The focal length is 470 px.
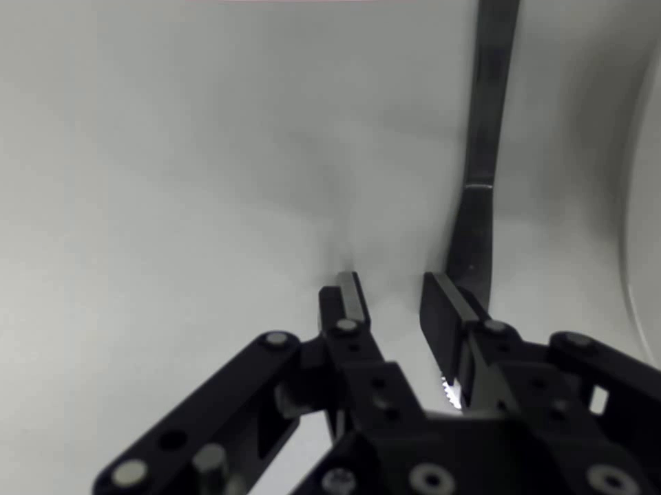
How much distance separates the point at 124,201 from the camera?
15.8 centimetres

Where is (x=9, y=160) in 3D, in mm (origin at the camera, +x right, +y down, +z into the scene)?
(-108, -29, 152)

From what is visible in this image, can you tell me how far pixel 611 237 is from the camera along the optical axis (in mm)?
169

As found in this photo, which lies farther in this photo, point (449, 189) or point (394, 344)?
point (394, 344)

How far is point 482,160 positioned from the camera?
6.18 inches

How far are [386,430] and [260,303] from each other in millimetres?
98

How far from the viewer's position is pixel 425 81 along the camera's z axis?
0.148 metres

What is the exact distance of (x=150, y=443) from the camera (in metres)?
0.083

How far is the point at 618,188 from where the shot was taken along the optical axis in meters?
0.163

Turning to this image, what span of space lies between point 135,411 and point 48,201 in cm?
9.1

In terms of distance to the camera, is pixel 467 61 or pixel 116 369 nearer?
pixel 467 61

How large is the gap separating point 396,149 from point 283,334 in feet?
0.239

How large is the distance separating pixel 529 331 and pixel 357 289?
0.073 metres

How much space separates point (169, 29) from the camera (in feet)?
0.459

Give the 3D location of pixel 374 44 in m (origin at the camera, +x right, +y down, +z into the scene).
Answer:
(0.013, -0.062, 0.144)

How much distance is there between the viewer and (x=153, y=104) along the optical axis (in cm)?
14.7

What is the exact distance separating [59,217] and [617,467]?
168 mm

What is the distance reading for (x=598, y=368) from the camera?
11.1 cm

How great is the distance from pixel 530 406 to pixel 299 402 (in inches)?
2.12

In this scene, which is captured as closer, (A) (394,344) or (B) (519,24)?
(B) (519,24)

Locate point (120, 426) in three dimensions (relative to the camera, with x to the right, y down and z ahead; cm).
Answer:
(-8.8, 7.5, 19.2)
